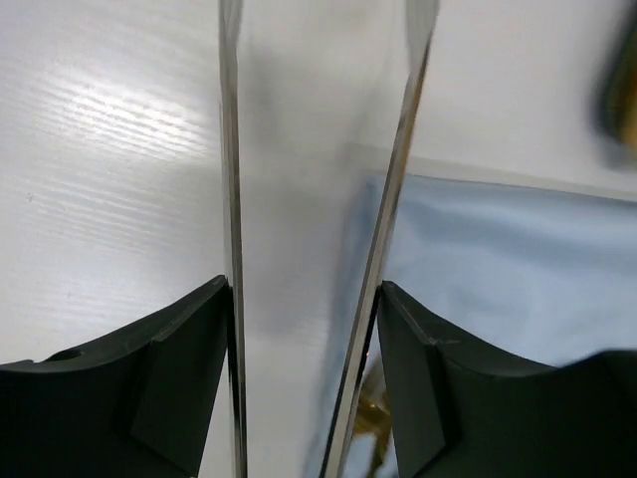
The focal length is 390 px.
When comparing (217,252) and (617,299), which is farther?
(617,299)

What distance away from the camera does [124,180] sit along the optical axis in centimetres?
19.8

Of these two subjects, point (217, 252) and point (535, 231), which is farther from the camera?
point (535, 231)

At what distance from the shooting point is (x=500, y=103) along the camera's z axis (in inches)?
9.07

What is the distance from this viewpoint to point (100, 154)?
0.633ft

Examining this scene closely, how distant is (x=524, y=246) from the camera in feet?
0.819

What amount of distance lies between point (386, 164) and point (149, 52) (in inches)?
5.31

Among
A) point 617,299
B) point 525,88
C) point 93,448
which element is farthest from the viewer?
point 617,299

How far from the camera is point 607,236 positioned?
10.32 inches

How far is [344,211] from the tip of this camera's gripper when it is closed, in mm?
88

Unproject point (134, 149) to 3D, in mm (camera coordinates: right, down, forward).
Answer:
(-92, -47, 196)

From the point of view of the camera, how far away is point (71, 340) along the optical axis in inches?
8.43

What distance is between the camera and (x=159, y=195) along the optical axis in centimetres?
20.4

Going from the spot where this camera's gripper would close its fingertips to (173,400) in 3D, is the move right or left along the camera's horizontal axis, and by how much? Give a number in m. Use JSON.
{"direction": "left", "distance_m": 0.028}

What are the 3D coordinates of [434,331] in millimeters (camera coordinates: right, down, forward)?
(27, 21, 92)

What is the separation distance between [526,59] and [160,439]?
25.9 cm

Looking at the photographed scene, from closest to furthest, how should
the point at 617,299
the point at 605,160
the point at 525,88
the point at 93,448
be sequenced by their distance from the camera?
the point at 93,448 → the point at 525,88 → the point at 605,160 → the point at 617,299

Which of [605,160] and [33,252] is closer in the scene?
[33,252]

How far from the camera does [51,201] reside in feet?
0.635

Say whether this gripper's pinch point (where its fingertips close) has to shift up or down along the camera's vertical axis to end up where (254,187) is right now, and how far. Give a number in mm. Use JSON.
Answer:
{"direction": "up", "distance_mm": 47}

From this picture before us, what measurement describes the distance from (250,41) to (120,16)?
6.0 centimetres

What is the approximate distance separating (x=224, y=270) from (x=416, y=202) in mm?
114

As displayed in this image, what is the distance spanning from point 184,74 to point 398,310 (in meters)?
0.158

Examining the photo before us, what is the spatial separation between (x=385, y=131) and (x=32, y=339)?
0.737 feet

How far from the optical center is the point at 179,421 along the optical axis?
95mm

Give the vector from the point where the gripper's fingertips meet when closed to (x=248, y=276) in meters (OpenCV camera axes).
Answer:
(-0.034, 0.003, 0.077)

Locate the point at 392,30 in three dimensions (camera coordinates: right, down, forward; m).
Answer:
(0.039, -0.113, 0.207)
